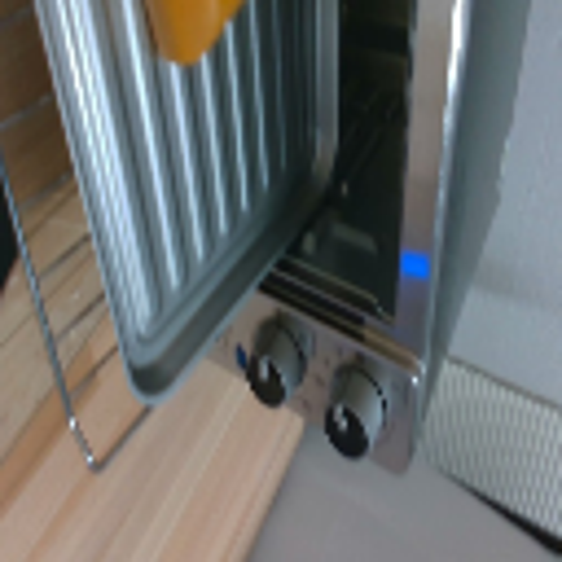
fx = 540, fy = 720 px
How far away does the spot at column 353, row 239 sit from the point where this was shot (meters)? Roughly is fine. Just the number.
0.37
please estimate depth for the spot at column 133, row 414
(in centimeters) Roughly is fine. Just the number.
44
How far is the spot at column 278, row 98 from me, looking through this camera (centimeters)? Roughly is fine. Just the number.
35
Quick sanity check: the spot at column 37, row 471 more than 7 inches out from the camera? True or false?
true
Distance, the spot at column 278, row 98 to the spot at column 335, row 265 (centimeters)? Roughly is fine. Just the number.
9
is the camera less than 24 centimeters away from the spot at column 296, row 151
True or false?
false
